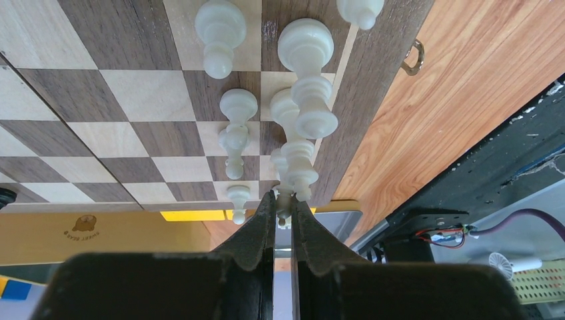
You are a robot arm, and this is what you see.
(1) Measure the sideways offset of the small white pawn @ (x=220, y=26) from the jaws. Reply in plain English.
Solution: About 0.020 metres to the left, I think.
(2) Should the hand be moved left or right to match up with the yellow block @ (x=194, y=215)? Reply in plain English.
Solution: That's left.
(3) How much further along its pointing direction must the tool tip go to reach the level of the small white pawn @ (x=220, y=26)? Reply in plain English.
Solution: 0.009 metres along the approach axis.
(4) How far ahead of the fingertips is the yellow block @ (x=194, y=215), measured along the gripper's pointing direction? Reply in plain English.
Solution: 0.036 metres or so.
